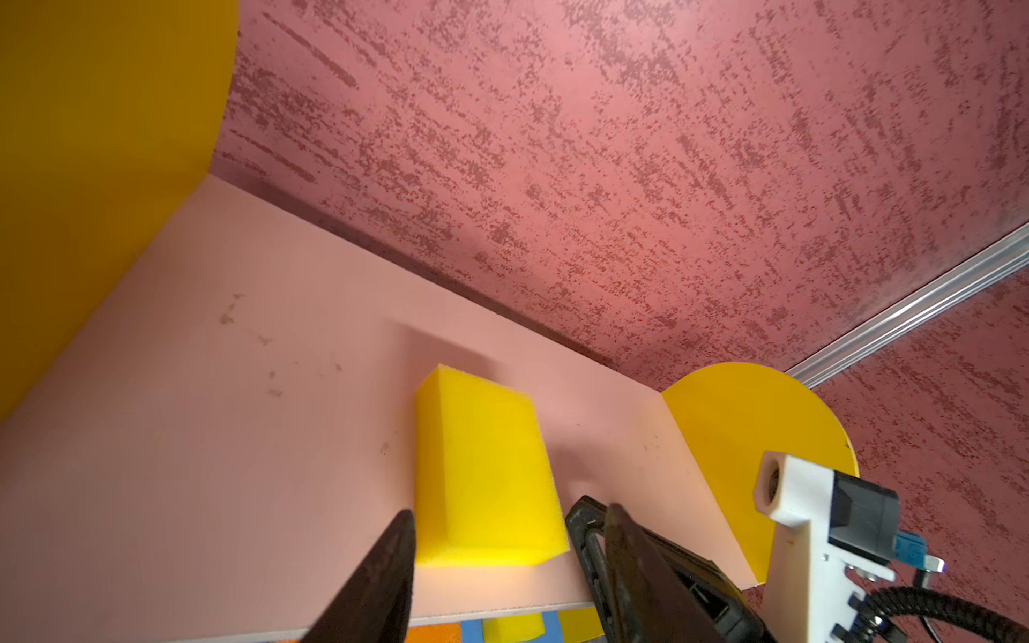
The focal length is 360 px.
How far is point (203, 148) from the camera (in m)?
0.181
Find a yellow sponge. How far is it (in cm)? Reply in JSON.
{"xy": [487, 507], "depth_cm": 16.3}
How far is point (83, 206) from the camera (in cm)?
10.4
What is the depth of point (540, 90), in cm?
29.6
